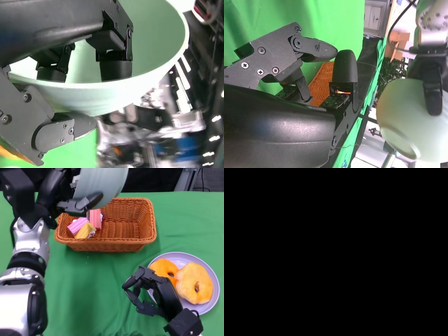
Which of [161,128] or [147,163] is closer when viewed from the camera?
[161,128]

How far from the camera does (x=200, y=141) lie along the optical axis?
16.998 ft

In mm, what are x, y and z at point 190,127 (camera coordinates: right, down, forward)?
(1030, 577, 2363)

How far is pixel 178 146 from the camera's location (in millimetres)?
2896

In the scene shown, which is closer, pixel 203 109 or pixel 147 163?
pixel 147 163

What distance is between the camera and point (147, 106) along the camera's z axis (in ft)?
7.50

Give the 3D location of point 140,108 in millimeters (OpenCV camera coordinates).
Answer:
(349, 296, 2208)

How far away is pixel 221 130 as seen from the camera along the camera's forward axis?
4.39m

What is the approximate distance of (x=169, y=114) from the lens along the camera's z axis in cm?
207.0

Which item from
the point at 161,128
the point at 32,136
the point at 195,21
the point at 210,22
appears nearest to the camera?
the point at 32,136

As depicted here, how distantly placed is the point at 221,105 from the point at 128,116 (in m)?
3.37

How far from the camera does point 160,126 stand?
2022 millimetres

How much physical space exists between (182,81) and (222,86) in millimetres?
1367

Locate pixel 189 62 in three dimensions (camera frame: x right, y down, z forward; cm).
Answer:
(224.9, -63.7, 515.7)

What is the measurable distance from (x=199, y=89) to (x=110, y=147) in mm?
3546

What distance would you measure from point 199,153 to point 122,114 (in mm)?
4367

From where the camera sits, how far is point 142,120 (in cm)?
207.2

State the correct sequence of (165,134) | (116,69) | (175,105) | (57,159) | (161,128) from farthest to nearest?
1. (175,105)
2. (165,134)
3. (161,128)
4. (57,159)
5. (116,69)

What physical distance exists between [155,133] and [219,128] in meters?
2.90

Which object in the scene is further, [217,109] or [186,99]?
[186,99]

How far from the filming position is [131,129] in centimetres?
254.4

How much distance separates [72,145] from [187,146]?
5.42 metres

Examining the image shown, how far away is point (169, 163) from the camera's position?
5.13 m
